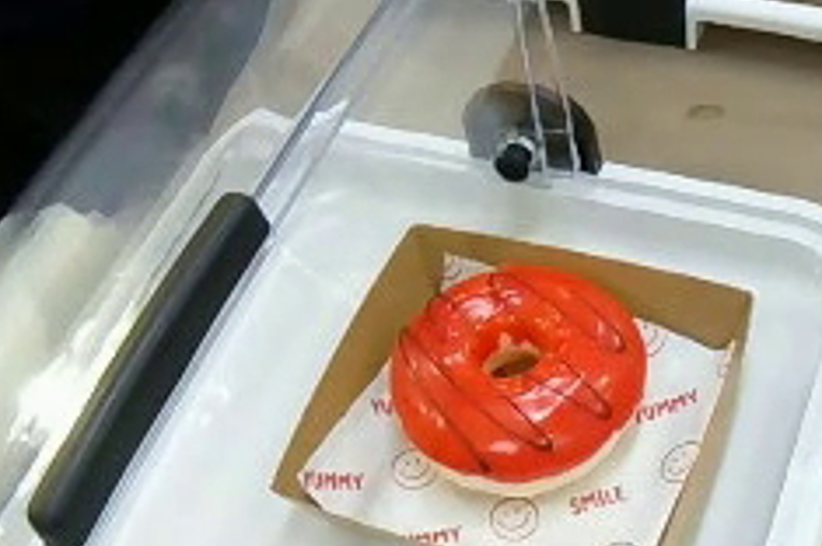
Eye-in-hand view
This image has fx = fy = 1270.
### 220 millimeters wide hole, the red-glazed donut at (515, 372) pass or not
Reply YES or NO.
YES

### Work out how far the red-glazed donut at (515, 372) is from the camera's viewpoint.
Roughly 18.1 inches.

